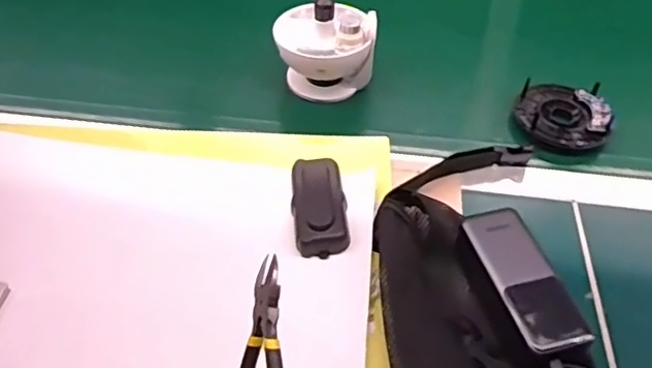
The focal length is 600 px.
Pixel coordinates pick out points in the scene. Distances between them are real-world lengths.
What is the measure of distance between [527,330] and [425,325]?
0.077 m

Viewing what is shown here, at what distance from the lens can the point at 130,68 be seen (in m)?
0.851

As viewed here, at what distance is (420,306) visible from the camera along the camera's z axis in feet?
1.702

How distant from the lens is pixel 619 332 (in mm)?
536

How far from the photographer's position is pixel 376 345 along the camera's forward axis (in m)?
0.509

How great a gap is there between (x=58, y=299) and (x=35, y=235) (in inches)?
3.04

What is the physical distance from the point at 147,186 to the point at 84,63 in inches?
12.10

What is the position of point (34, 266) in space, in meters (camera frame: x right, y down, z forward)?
(-0.275, 0.075, 0.560)

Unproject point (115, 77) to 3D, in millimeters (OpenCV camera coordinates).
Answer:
(-306, -155, 835)

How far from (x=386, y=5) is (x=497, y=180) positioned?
1.400 ft

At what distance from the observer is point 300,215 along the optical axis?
0.582 m

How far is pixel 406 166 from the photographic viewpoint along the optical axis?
0.655 m

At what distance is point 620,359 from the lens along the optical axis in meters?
0.524

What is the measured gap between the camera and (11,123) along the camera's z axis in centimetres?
68.5

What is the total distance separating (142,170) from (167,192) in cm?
4.1

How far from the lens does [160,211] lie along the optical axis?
1.963 ft

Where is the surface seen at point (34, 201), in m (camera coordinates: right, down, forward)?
(-0.298, 0.016, 0.600)

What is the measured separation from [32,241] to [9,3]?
0.363 meters
